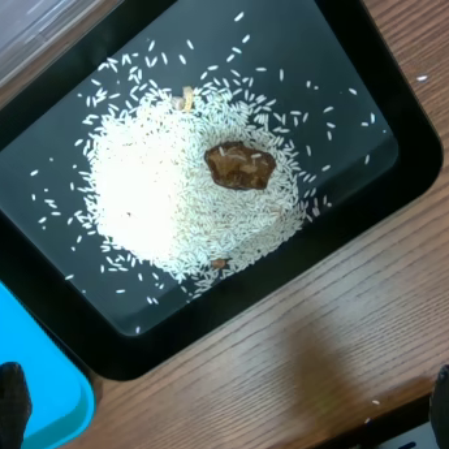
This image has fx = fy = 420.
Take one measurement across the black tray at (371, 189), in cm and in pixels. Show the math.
Actual size ≈ 19.3 cm
Edge pixels: (95, 28), (268, 294)
Size in pixels = √((268 − 95)² + (294 − 28)²) = 317 px
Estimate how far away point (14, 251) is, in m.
0.297
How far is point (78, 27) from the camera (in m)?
0.256
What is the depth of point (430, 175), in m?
0.257
